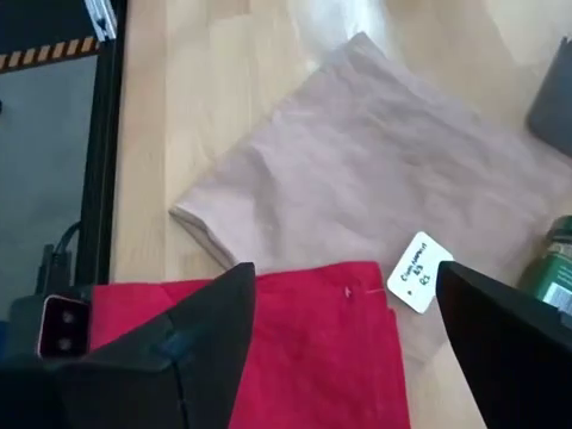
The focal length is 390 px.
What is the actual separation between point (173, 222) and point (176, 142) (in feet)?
0.262

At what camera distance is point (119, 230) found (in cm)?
33.7

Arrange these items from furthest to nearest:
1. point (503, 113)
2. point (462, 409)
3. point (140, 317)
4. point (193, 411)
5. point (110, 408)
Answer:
point (503, 113) → point (140, 317) → point (462, 409) → point (193, 411) → point (110, 408)

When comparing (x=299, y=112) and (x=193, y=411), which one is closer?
(x=193, y=411)

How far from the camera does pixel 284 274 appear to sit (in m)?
0.284

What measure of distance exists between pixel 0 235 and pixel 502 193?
1487 mm

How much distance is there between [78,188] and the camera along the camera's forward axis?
132.1 cm

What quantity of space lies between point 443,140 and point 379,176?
6.3 cm

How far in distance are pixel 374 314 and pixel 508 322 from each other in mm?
198

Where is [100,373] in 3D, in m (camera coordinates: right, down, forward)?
(-0.018, 0.016, 0.039)

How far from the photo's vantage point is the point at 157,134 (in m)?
0.371

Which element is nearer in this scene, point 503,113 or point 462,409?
point 462,409

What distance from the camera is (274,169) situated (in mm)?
321

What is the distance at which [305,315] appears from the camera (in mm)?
270

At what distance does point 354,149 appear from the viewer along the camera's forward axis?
12.80 inches

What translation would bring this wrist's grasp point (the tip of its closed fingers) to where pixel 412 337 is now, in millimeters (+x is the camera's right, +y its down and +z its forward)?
(70, 67, 152)

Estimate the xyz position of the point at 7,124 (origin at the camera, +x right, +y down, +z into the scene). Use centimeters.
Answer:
(-102.7, -33.3, 148.2)

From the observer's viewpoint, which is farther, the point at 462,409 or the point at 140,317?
the point at 140,317

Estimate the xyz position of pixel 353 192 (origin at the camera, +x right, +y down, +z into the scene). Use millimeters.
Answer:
(54, -18, 309)

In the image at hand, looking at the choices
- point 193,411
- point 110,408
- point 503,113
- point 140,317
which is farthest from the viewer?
point 503,113

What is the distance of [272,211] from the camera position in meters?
0.310

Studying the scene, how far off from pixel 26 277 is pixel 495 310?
1.432 metres

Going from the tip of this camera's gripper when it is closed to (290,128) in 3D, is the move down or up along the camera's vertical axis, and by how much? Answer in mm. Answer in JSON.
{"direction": "up", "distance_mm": 93}

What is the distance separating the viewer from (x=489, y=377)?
0.079 m

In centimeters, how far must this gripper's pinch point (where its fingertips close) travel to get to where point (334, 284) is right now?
17.1

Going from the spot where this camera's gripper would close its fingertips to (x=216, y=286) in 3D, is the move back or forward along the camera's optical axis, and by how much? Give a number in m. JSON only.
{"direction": "back", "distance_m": 0.022}

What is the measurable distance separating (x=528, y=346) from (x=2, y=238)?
5.089 ft
